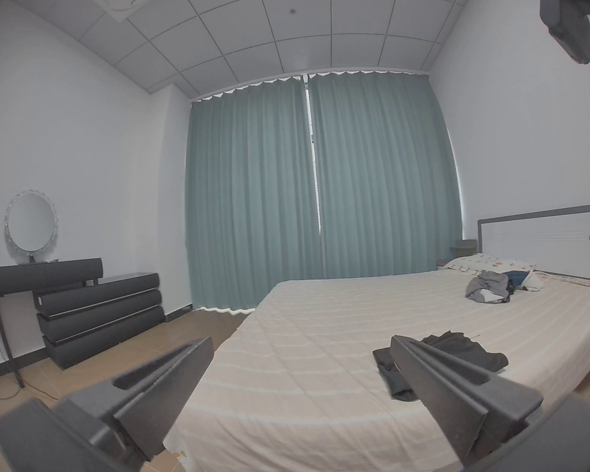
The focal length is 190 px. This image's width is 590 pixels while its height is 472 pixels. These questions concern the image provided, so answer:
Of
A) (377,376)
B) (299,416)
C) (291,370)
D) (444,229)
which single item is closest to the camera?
(299,416)

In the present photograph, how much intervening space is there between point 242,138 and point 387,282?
7.237ft

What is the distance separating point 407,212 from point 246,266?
6.120 feet

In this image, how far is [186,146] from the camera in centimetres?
228.8

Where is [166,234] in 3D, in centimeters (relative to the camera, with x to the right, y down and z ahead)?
(-143.9, -2.4, 193.7)

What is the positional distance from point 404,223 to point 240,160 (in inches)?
78.11

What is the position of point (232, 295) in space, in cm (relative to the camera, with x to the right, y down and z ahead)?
(-73.5, 68.7, 214.4)

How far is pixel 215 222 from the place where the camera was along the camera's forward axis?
2193 mm

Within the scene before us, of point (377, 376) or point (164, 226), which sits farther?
point (164, 226)

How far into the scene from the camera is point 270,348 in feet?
1.824

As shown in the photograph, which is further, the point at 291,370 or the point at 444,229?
the point at 444,229

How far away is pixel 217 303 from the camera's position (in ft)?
7.132

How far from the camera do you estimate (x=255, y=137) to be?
216.1cm

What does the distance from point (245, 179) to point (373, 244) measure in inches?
62.26

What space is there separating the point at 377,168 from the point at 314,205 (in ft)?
2.648

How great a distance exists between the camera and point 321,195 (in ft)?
6.658

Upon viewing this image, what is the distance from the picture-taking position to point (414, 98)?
1.872 m

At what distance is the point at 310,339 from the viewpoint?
2.010 ft

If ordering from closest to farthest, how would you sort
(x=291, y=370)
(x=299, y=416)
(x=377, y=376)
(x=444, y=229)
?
(x=299, y=416)
(x=377, y=376)
(x=291, y=370)
(x=444, y=229)

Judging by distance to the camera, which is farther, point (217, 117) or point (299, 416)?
point (217, 117)

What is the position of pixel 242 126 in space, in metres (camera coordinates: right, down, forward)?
(-0.650, -1.359, 2.193)

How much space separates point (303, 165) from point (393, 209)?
1083 mm

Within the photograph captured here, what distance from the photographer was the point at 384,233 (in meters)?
1.917
